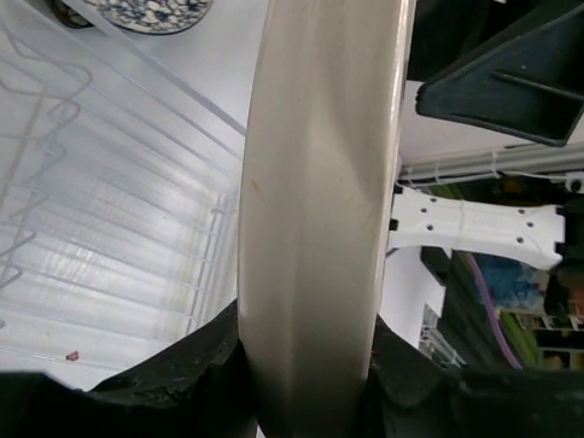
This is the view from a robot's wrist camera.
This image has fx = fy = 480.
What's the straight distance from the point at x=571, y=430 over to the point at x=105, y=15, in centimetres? Approximately 45.9 centimetres
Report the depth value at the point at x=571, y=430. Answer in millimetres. Approximately 29 millimetres
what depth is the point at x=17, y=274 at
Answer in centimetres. Approximately 37.3 centimetres
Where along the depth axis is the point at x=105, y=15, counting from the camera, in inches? Approximately 16.3 inches
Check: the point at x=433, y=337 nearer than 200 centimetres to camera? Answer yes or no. Yes
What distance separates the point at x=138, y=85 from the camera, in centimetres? Approximately 47.3 centimetres
